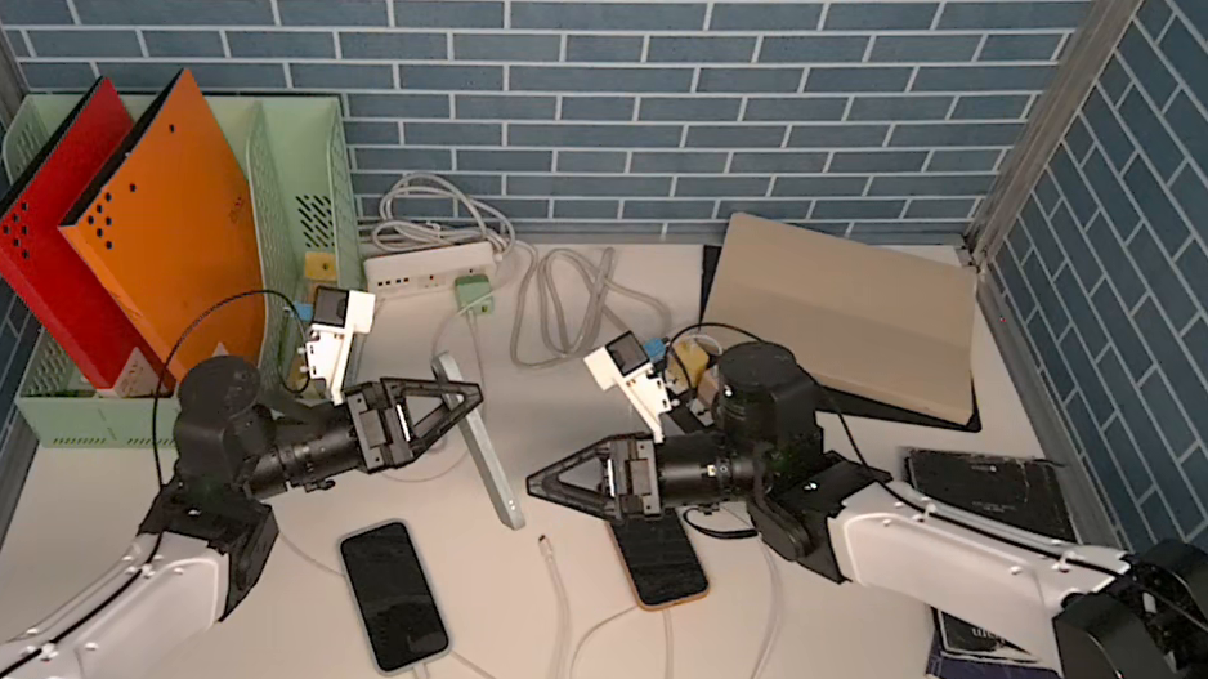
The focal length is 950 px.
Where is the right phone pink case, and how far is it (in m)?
(657, 549), 0.943 m
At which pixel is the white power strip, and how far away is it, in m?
(435, 273), 1.159 m
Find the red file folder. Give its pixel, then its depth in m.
(26, 233), 0.844 m
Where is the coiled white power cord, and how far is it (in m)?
(559, 303), 1.178 m
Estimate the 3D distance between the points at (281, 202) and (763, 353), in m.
0.609
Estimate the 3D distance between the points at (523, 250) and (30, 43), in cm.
61.5
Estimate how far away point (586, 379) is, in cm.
76.8
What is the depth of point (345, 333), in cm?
73.3
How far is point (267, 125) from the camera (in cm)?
100.7
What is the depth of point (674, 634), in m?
0.907
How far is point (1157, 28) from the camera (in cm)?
95.9
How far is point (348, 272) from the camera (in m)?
1.131
